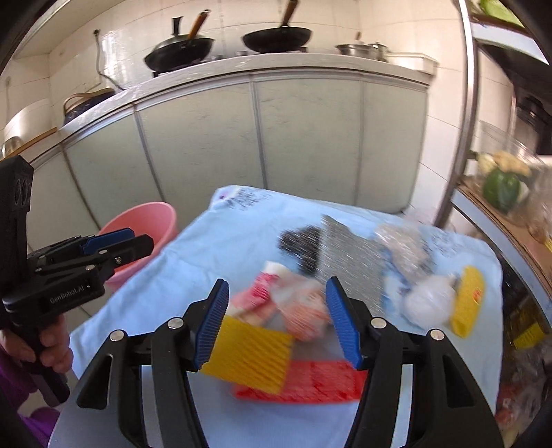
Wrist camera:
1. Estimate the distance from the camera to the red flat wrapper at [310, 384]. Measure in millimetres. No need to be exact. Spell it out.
One hundred thirty-nine millimetres
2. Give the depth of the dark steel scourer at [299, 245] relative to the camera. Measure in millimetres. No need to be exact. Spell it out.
Two hundred fifty-four millimetres
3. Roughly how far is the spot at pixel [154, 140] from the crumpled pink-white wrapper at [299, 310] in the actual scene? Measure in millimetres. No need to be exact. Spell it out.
Six hundred ninety-four millimetres
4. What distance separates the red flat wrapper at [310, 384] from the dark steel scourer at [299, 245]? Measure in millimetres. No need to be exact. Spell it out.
One hundred fifty-seven millimetres
